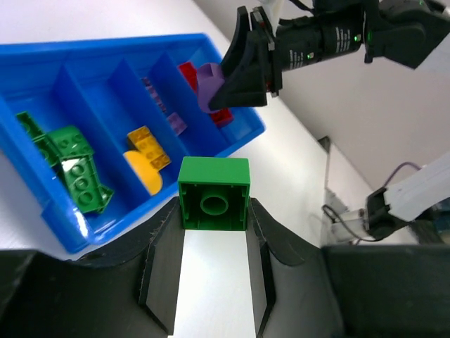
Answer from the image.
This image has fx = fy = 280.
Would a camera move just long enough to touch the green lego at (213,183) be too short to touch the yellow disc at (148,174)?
yes
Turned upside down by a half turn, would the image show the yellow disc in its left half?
no
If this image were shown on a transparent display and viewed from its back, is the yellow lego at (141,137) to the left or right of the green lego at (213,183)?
right
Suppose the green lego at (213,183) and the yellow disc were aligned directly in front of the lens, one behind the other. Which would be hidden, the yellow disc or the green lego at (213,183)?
the yellow disc
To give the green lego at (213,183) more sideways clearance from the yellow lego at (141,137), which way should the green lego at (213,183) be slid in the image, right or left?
right
